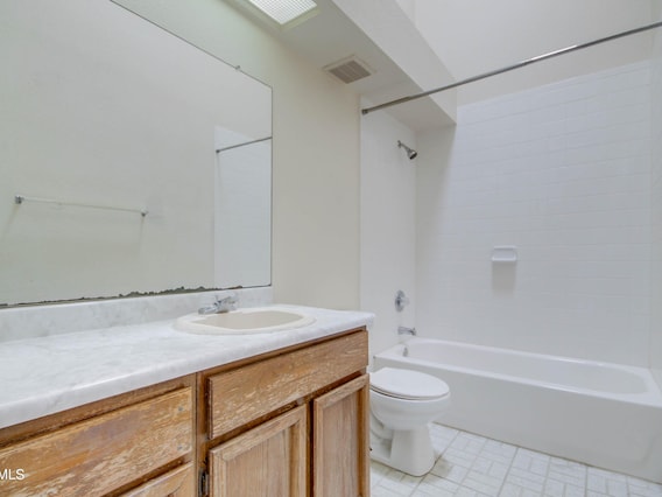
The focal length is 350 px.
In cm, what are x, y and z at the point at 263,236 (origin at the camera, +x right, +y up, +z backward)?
(-32, 6, -161)

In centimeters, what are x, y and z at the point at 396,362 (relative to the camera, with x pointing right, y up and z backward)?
(44, -78, -239)

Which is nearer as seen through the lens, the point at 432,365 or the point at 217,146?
the point at 217,146

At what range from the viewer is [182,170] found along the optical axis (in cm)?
129

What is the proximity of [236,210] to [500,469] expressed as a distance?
1866mm

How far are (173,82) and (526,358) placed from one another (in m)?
2.74

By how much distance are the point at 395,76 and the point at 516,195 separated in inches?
51.9

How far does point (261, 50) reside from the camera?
162cm

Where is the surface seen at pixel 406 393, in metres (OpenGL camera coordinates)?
(0.36, -0.71, -1.72)

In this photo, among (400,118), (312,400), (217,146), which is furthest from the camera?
(400,118)

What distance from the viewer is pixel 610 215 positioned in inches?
92.6

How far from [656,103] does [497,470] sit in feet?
7.37

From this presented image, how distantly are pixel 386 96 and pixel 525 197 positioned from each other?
1272mm

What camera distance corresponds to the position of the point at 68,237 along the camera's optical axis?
982mm

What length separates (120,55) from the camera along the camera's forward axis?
1110mm

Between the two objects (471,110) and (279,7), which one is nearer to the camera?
(279,7)

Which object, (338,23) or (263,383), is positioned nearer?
(263,383)

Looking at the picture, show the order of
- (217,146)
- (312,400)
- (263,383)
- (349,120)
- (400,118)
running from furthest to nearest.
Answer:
(400,118) → (349,120) → (217,146) → (312,400) → (263,383)

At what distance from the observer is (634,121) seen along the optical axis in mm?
2287

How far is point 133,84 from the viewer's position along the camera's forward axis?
3.76 feet

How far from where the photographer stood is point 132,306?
1.09 metres

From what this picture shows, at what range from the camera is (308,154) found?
73.8 inches

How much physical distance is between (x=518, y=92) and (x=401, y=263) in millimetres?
1537
